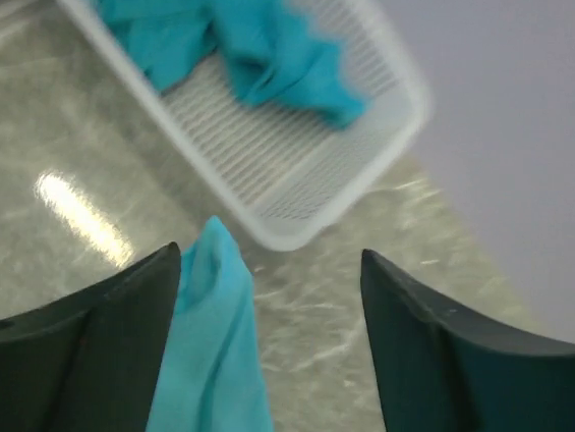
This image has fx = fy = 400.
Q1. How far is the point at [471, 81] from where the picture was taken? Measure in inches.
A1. 17.0 in

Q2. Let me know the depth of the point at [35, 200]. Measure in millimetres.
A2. 354 mm

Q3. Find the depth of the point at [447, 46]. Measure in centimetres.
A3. 42.3 cm

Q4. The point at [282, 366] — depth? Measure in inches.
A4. 17.2 in

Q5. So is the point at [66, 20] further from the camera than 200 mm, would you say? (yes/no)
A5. yes

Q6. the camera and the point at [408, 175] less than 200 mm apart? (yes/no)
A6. no

